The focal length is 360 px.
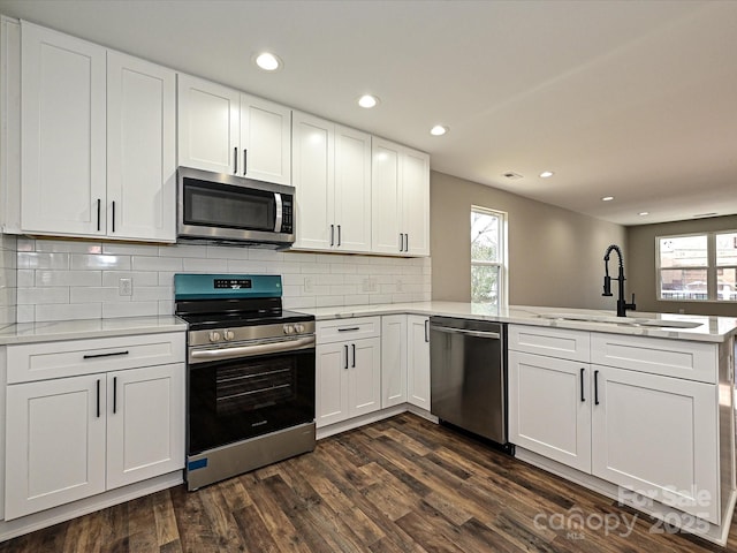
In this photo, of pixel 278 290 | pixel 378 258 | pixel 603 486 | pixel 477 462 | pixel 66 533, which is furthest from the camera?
pixel 378 258

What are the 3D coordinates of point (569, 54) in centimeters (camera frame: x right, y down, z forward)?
(114, -126, 206)

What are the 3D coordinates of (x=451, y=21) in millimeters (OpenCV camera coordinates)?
(417, -1273, 1808)

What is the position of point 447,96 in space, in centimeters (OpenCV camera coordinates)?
(56, -127, 255)

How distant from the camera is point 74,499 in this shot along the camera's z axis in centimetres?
172

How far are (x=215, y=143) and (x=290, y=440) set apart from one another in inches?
78.7

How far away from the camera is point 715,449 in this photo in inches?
61.2

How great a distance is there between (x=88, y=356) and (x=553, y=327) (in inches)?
97.2

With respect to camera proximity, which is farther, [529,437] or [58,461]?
[529,437]

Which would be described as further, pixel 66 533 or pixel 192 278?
pixel 192 278

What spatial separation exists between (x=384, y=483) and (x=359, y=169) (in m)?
2.36

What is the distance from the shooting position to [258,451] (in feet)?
7.20

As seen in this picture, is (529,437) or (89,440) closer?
(89,440)

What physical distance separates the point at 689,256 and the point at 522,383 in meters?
8.21

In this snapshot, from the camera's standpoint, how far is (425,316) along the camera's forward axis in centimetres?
292

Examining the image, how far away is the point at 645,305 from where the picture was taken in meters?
8.41

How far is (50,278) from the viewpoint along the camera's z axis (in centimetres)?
207

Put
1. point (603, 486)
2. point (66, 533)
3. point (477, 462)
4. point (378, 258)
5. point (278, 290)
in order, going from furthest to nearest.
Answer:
point (378, 258)
point (278, 290)
point (477, 462)
point (603, 486)
point (66, 533)

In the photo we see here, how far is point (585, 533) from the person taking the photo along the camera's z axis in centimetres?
166

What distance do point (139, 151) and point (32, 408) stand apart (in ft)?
4.70

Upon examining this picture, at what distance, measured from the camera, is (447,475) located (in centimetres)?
215

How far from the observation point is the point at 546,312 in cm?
260

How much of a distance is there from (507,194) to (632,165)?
152 centimetres
